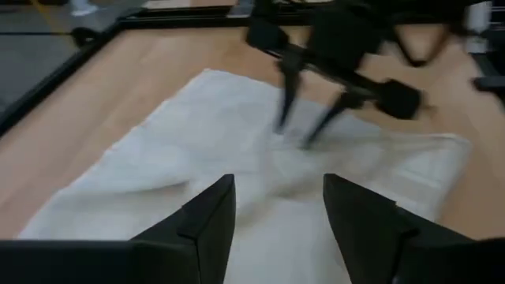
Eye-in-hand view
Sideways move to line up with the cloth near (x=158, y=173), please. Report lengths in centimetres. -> Lining my fingers up with the cloth near (x=158, y=173) takes a sideways move of 13.3 cm left.
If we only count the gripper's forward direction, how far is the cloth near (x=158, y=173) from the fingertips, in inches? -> Measured along the approach axis, the fingertips are short of the cloth near (x=158, y=173) by 7.7 in.
